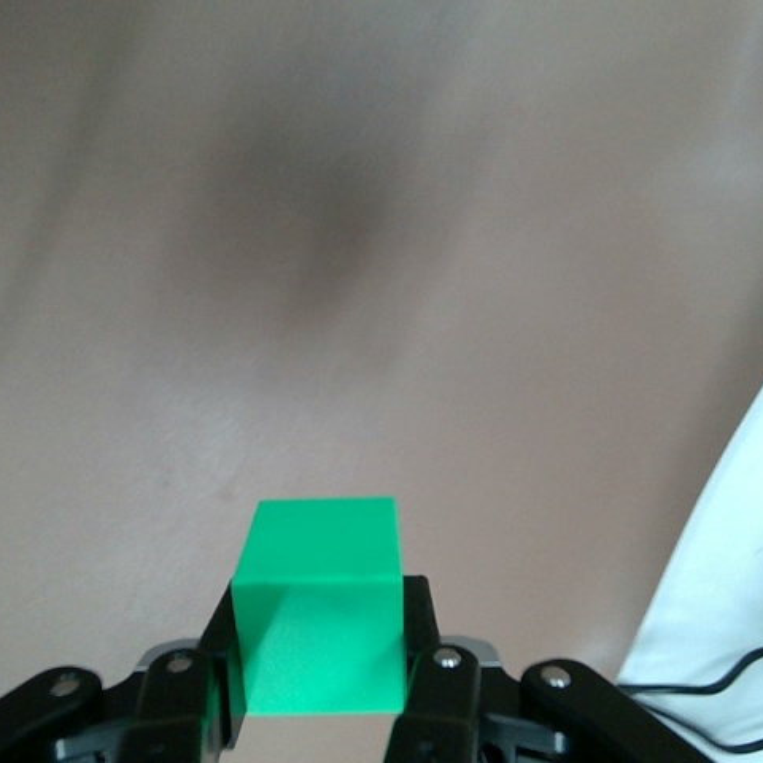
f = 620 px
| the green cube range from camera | 120 mm |
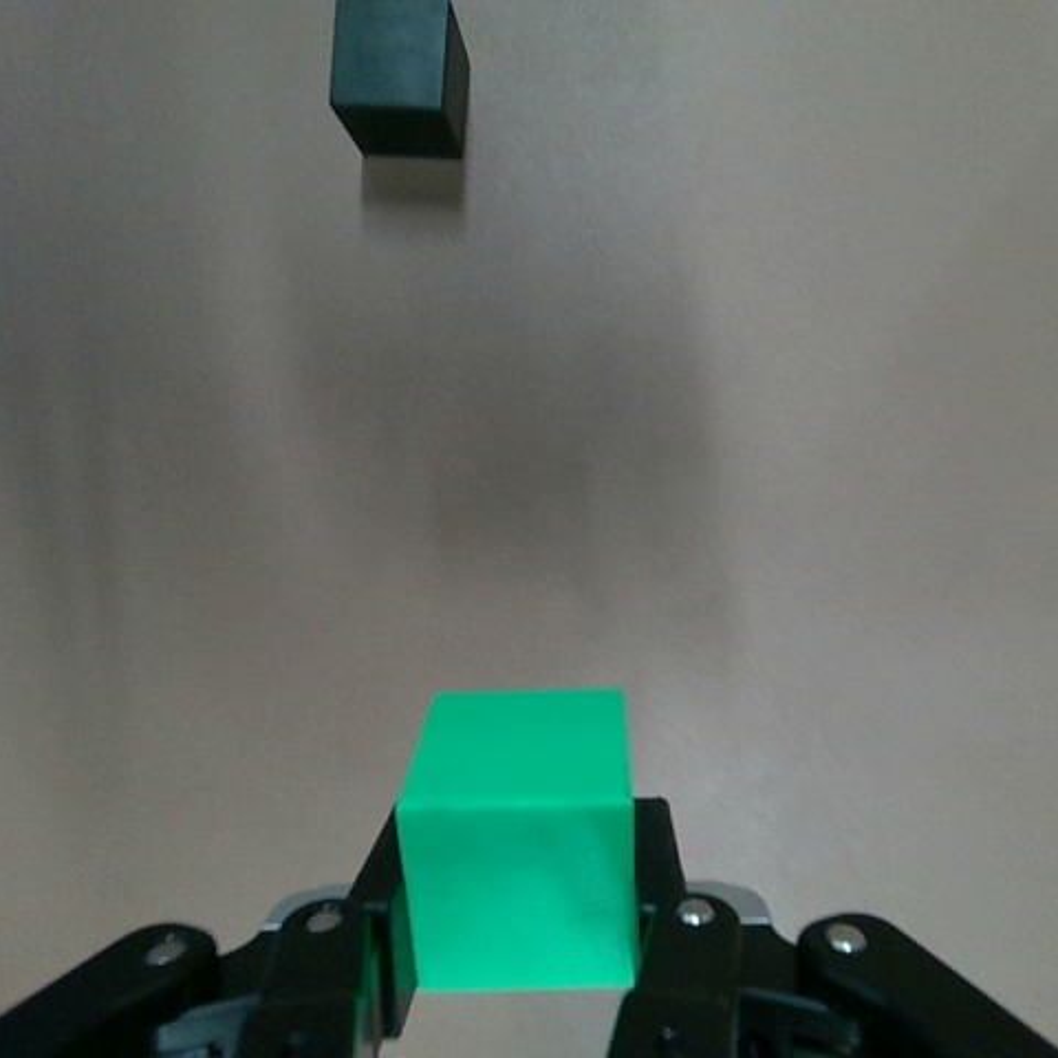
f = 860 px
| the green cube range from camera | 120 mm |
